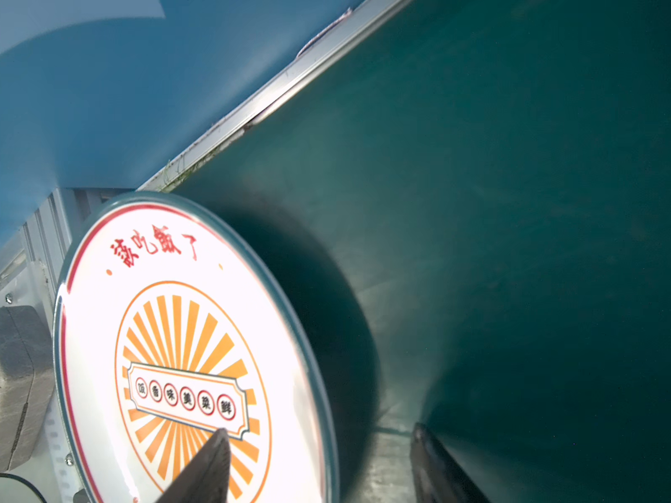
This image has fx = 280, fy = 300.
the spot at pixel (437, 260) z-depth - 9.7 cm.
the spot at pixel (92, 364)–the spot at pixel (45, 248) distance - 12.1 cm.
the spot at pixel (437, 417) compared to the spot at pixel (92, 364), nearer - The spot at pixel (437, 417).
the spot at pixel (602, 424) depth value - 7.9 cm.
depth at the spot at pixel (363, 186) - 10.8 cm.
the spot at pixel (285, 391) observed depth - 11.1 cm.
